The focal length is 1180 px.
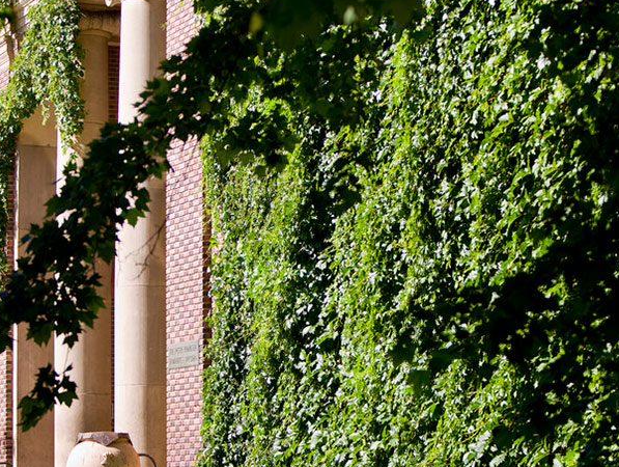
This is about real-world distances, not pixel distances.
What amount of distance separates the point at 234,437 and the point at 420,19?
5388 mm

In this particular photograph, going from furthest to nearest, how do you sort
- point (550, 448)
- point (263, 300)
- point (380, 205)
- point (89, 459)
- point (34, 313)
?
point (89, 459), point (263, 300), point (380, 205), point (550, 448), point (34, 313)

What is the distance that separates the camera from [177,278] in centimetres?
1434

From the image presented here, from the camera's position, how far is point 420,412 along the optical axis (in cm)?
857

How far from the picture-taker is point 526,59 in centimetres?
770

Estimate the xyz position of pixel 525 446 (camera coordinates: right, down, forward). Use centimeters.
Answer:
(136, 134, 741)

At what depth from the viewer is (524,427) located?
5.79m

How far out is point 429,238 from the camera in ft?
28.7

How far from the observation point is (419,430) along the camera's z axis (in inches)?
340

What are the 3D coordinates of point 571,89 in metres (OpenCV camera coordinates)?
(1.60, -0.88, 7.27)

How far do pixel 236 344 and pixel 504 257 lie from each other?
5.05m

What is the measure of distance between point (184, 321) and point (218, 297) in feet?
5.41

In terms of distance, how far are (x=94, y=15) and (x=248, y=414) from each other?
27.1 ft

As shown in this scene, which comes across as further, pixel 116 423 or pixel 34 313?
pixel 116 423

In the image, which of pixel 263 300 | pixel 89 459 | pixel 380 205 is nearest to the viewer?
pixel 380 205

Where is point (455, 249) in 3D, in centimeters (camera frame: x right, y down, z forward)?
(105, 12, 849)

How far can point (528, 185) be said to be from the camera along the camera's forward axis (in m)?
7.68

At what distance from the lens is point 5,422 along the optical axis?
1856 centimetres

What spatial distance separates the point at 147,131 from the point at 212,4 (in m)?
1.35

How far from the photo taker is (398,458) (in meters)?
8.80

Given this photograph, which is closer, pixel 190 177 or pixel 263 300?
pixel 263 300

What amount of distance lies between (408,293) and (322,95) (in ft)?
6.94
